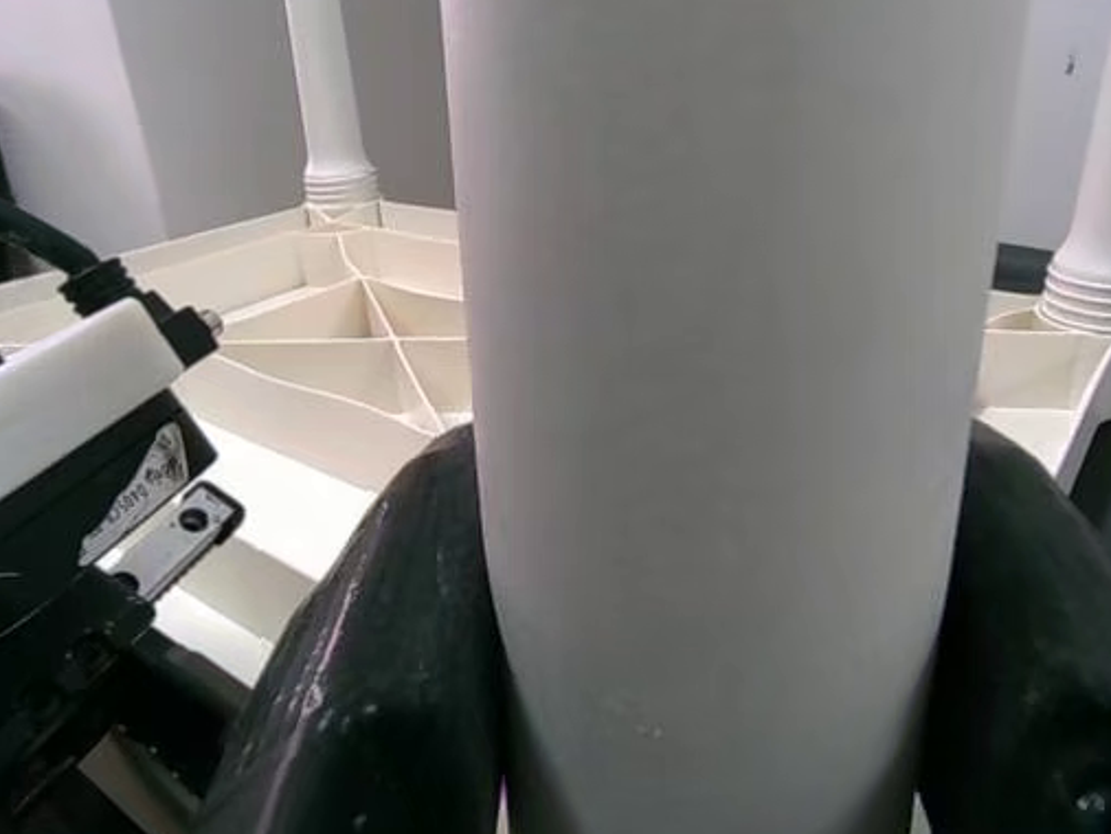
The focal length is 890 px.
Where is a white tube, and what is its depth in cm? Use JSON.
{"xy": [732, 58], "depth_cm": 5.1}
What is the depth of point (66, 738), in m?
0.16
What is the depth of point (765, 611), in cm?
5.5
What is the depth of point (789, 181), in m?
0.05
